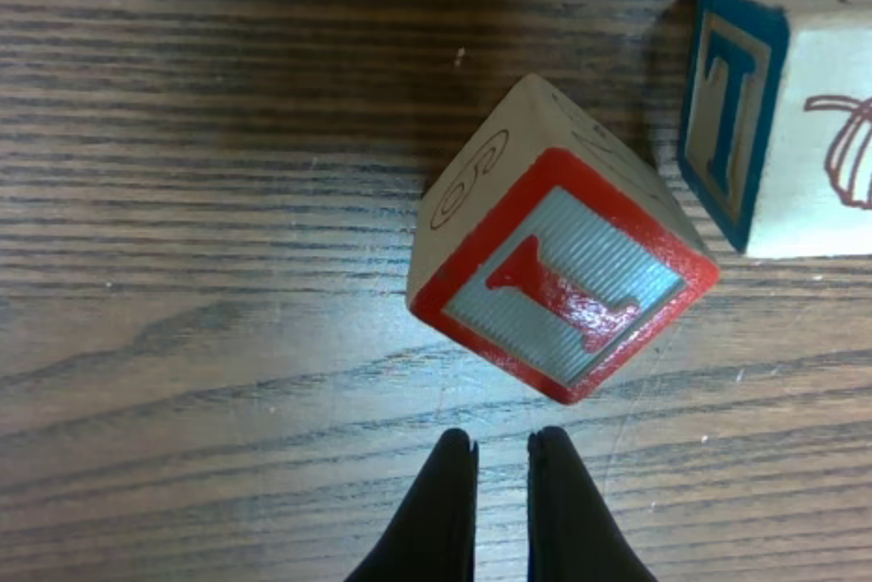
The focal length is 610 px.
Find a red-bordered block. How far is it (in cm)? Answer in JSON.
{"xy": [614, 322], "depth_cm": 7.8}
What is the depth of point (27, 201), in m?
0.10
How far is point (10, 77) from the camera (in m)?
0.09
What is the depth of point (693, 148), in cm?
9.2
